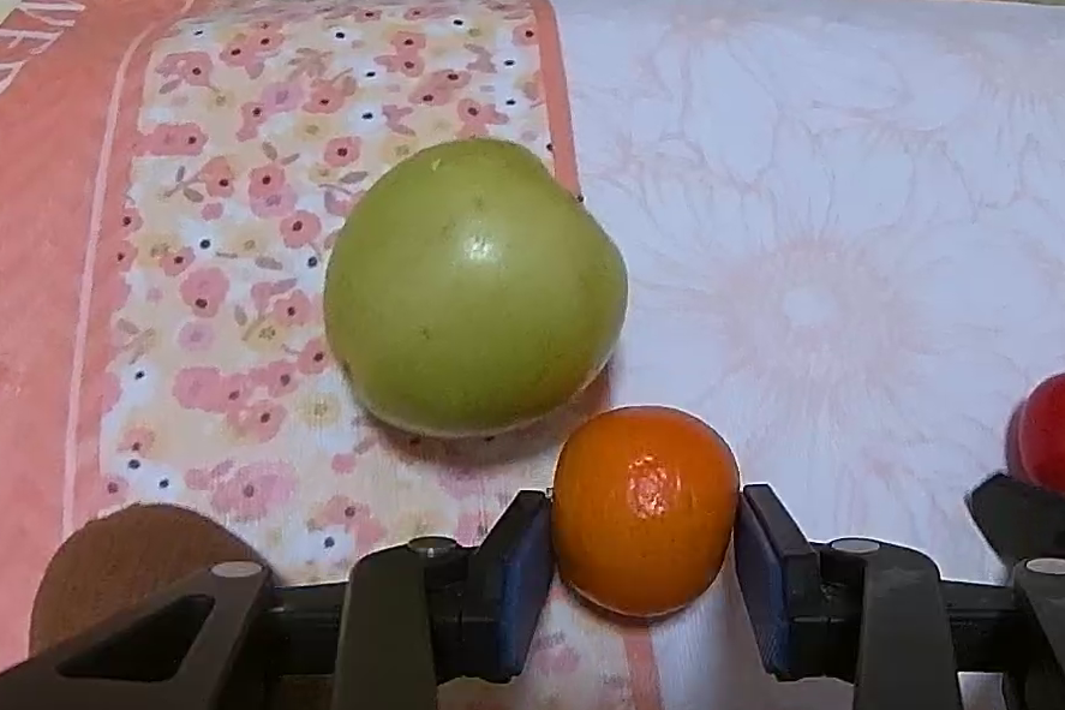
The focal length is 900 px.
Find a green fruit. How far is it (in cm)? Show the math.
Location: (477, 298)
Edges: (355, 397), (574, 198)
Span in pixels = sqrt((574 - 355)**2 + (397 - 198)**2) = 296 px
True span ~ 5.1 cm
Distance = focal length * true span / span in pixels = 900 * 5.1 / 296 = 15.5 cm
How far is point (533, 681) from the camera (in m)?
0.15
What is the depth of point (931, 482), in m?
0.19
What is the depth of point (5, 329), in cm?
15.8
